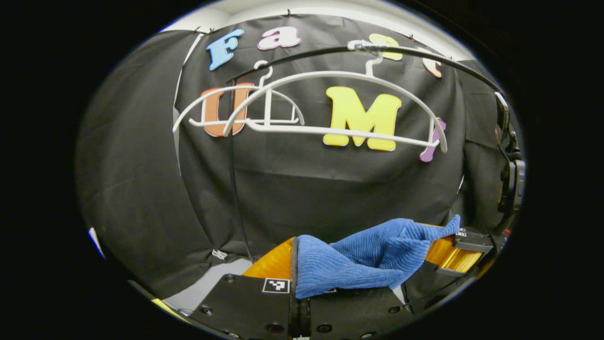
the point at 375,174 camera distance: 620 mm
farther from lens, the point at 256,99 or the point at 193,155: the point at 193,155
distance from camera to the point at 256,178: 662 mm
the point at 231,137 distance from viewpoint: 451 mm
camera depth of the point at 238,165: 652 mm
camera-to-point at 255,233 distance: 792 mm
